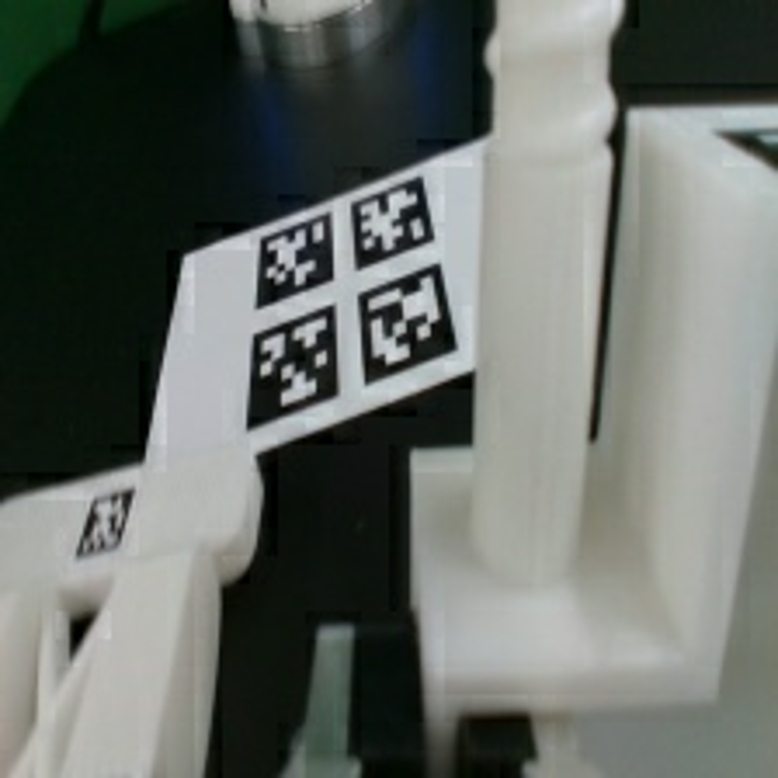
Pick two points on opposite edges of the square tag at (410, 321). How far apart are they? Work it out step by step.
Real size ≈ 4.6 cm
Endpoints: (363, 337), (448, 309)
Size in pixels = √((448 − 363)² + (337 − 309)²) = 89 px
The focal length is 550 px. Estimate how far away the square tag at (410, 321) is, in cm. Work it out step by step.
Distance from the camera = focal length × real size / size in pixels = 550 × 4.6 / 89 = 28.4 cm
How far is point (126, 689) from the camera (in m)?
0.178
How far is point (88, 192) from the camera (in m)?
0.452
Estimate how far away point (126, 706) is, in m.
0.175
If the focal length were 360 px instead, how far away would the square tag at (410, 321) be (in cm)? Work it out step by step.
Distance from the camera = focal length × real size / size in pixels = 360 × 4.6 / 89 = 18.6 cm
